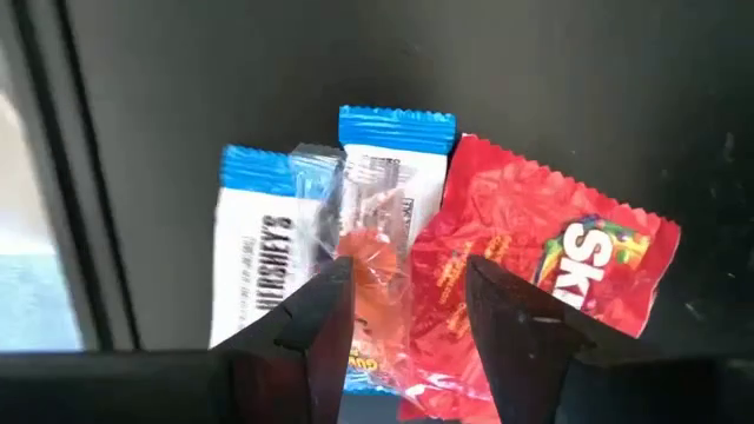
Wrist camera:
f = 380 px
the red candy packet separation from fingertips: 5 cm
